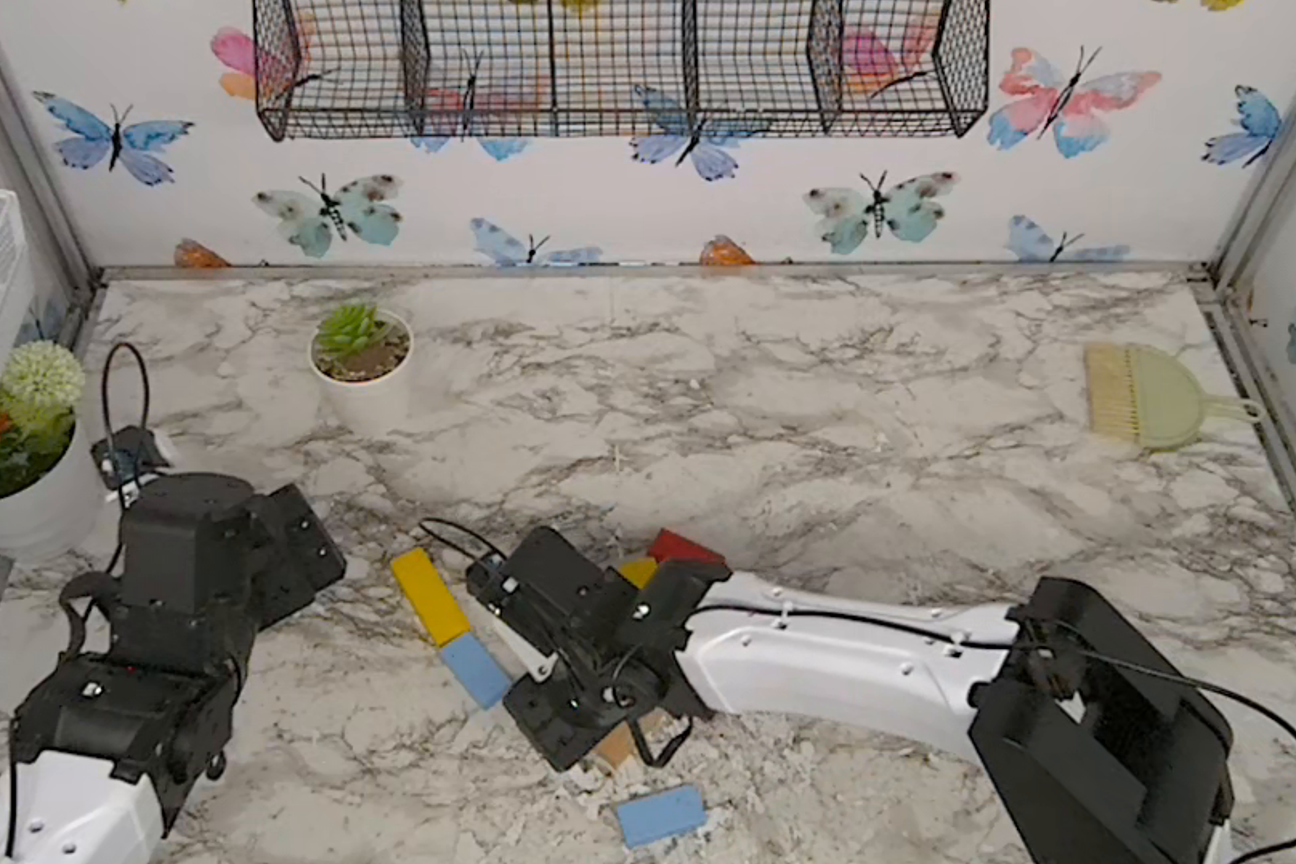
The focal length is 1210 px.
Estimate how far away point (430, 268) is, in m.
1.267
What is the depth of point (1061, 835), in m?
0.513
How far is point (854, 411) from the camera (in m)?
1.123
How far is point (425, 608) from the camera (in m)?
0.989
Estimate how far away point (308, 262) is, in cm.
127.1
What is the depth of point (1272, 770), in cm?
90.8
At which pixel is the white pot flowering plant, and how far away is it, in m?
(31, 476), 0.959 m
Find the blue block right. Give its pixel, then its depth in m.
(671, 811), 0.880 m
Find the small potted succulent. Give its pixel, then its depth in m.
(360, 353), 1.056 m
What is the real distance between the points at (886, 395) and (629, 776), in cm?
44.3
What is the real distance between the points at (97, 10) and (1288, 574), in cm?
111.4
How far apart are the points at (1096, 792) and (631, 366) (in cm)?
70.9
